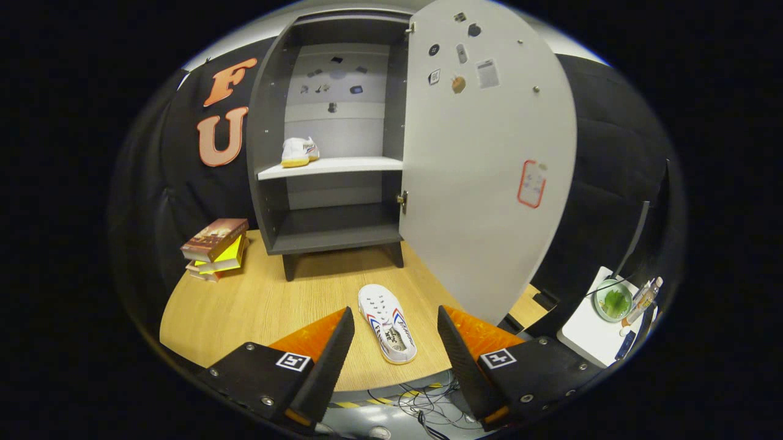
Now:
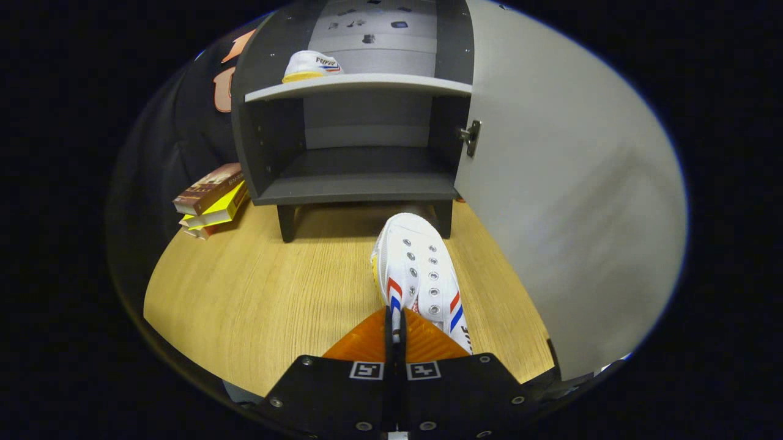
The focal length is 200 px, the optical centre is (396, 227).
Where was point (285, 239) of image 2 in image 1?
[287, 279]
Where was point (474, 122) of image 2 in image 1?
[404, 192]
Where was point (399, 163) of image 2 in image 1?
[361, 220]
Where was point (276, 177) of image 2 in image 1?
[277, 234]
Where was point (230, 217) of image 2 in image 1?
[238, 264]
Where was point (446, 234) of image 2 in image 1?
[401, 264]
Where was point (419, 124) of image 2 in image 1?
[373, 186]
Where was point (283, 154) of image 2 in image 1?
[279, 216]
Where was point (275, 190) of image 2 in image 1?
[281, 245]
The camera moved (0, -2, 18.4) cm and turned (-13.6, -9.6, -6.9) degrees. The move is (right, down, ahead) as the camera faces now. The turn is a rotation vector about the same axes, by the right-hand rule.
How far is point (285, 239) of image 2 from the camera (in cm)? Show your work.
Match in image 1: (287, 279)
Lens distortion: too large to triangulate
Estimated depth: about 34.5 cm
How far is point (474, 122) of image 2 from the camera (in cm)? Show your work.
Match in image 1: (404, 192)
Lens distortion: too large to triangulate
Estimated depth: about 23.9 cm
